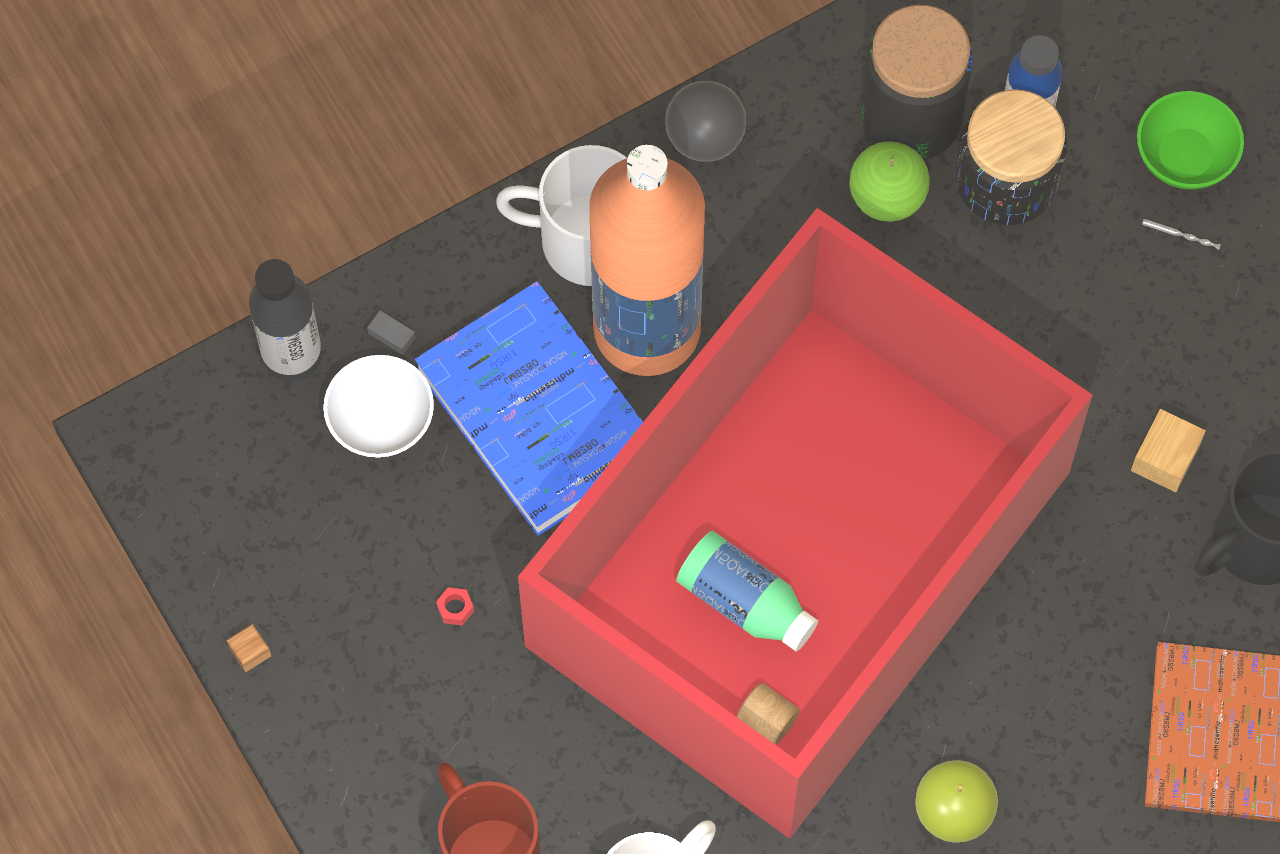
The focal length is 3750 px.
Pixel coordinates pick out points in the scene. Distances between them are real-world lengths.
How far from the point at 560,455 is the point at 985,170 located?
1.354 ft

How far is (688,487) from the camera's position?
300.8cm

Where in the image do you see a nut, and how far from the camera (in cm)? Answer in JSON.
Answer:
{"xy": [455, 595], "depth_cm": 296.8}

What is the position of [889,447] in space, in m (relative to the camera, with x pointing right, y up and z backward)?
(0.201, -0.017, -3.020)

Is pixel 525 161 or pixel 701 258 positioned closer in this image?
pixel 701 258

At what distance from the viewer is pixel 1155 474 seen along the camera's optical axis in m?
2.997

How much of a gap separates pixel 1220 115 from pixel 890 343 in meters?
0.353

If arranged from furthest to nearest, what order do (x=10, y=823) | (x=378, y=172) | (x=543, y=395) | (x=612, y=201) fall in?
(x=378, y=172) > (x=10, y=823) > (x=543, y=395) > (x=612, y=201)

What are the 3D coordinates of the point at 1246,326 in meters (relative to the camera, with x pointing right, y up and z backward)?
(0.496, 0.082, -3.061)

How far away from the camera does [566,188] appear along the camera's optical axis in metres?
3.075

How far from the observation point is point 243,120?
3974mm

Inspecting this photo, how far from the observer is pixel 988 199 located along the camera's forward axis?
120.20 inches

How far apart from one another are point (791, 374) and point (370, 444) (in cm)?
34.6

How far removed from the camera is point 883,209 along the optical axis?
3055 mm

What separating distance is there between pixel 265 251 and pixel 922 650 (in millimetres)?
1237

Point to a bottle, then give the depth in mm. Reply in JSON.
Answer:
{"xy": [284, 322], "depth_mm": 2937}

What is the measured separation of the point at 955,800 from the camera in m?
2.857

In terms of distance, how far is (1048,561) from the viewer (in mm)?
2988

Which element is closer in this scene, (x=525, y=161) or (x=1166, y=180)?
(x=1166, y=180)
